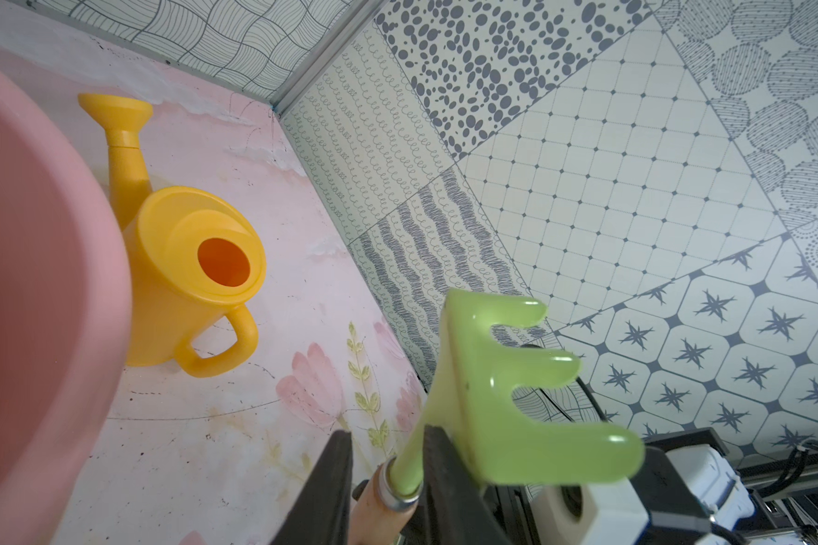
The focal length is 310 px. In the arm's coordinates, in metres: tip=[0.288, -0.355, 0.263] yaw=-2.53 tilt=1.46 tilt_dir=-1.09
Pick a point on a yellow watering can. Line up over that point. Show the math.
Yellow watering can: at (197, 262)
Spot straight below the gripper: (388, 446)
Gap right in the picture ≈ -0.067 m
Gap up in the picture ≈ 0.130 m
Picture right, in the arm's axes = (cos(yaw), sin(yaw)) = (cos(-2.53), sin(-2.53)) = (-0.819, -0.574)
Picture up, in the arm's axes = (-sin(yaw), cos(yaw)) = (0.574, -0.819)
Move = gap right × picture right + gap up × picture up = -0.067 × (-0.819, -0.574) + 0.130 × (0.574, -0.819) = (0.129, -0.068) m
Goal = tip + move = (0.288, -0.355) + (0.129, -0.068) = (0.417, -0.423) m
Distance to move = √(0.129² + (-0.068)²) = 0.146 m
Lined up already (within 0.02 m)? 0.146 ≥ 0.02, so no
